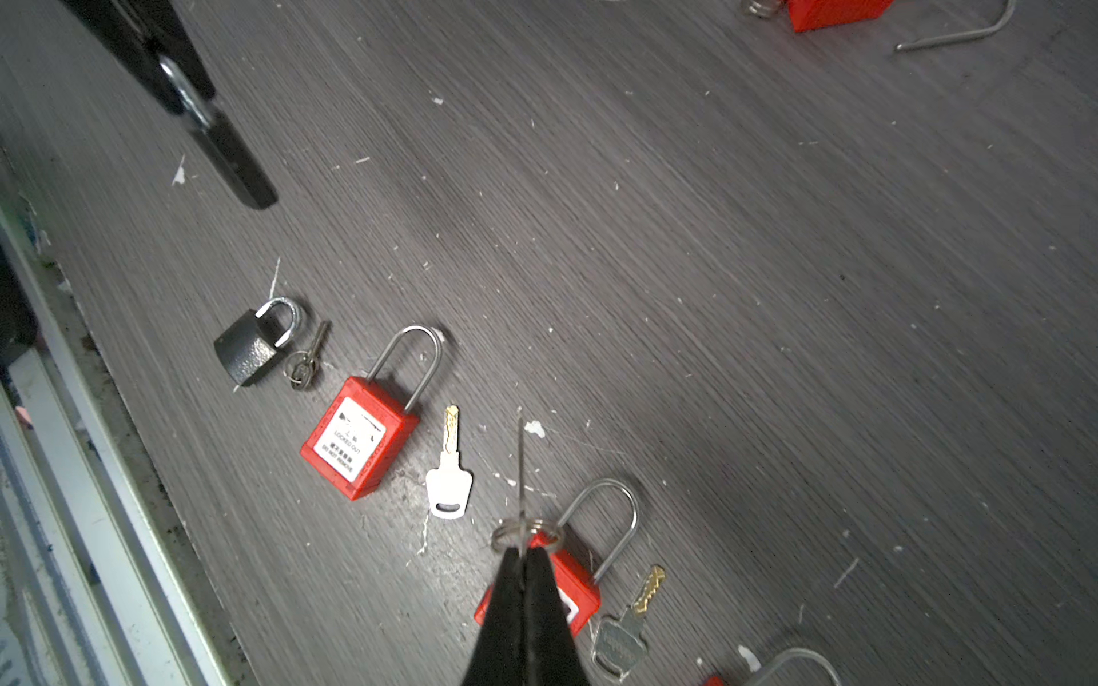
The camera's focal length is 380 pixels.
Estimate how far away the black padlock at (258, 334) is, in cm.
21.3
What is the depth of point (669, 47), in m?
0.221
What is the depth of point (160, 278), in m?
0.246
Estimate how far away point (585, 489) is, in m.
0.183
